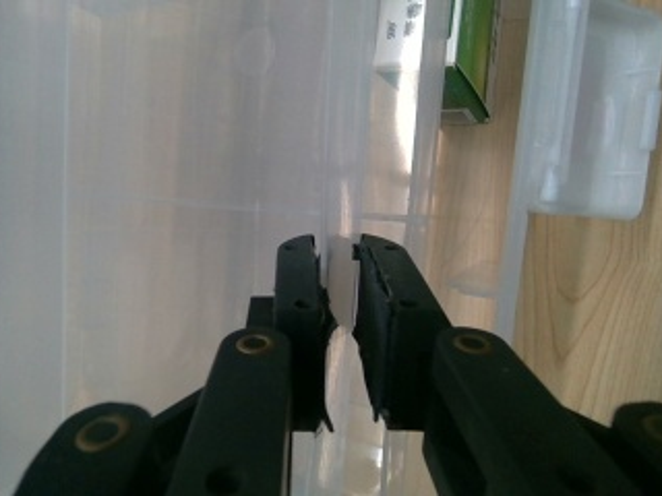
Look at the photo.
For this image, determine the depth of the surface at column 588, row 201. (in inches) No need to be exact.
6 inches
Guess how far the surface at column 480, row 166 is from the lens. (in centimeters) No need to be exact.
23 centimeters
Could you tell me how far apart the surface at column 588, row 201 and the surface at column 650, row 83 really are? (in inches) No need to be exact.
2 inches
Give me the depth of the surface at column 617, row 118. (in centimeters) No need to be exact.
16 centimeters
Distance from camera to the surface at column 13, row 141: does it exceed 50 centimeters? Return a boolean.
false
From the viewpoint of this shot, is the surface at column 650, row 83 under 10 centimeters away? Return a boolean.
false
